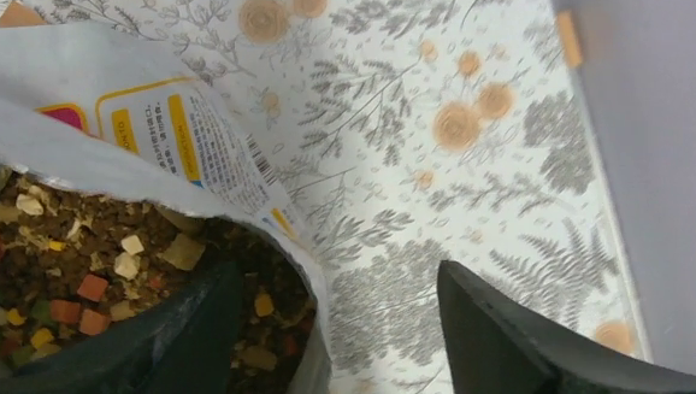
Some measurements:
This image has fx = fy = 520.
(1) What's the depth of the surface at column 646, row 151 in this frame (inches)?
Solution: Estimated at 17.6in.
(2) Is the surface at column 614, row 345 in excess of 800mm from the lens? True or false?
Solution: False
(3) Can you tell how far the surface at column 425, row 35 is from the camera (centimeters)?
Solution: It's 44.2cm away.
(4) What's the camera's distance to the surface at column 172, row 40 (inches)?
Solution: About 16.4in.
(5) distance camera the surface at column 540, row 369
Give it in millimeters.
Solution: Somewhere near 76mm.
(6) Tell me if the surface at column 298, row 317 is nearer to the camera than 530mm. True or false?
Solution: True
